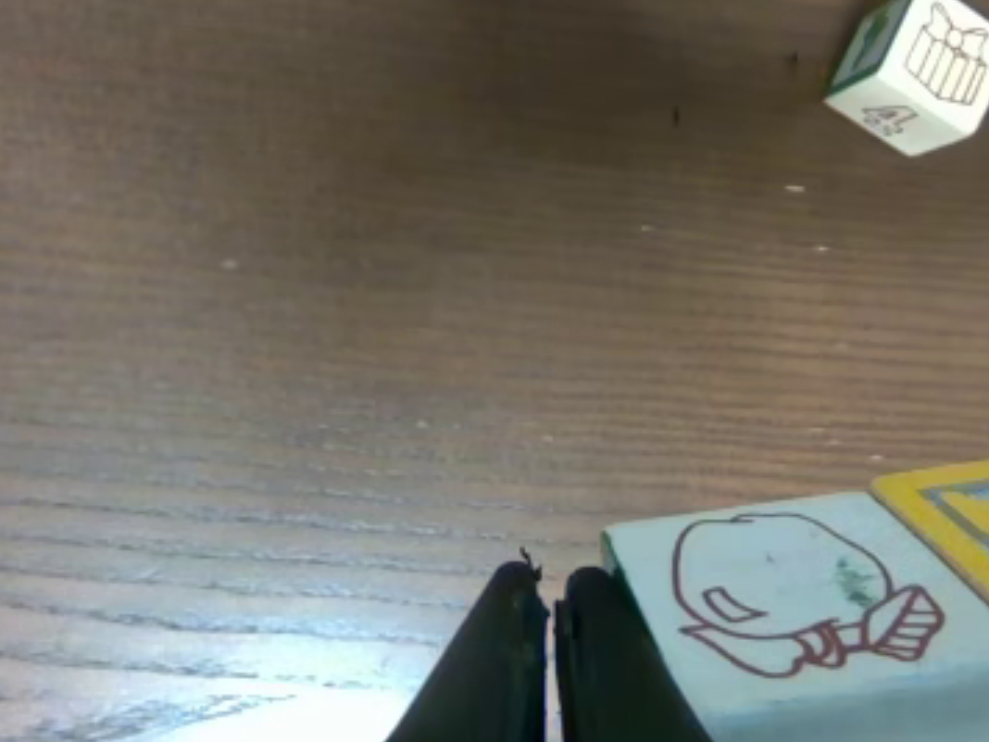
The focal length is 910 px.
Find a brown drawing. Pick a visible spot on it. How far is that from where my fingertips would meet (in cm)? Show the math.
Where the fingertips would meet: pixel (547, 617), depth ≈ 9.5 cm
Brown drawing: pixel (790, 598), depth ≈ 8.6 cm
Ahead = object depth − fingertip depth = 8.6 − 9.5 = -0.9 cm
Right of the fingertips ≈ 2.3 cm
Down from the fingertips ≈ -0.5 cm
Distance = √(ahead² + right² + down²) = √((-0.9)² + 2.3² + (-0.5)²) = 2.5 cm
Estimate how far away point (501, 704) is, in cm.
6.5
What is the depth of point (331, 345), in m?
0.213
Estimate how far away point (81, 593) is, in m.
0.198
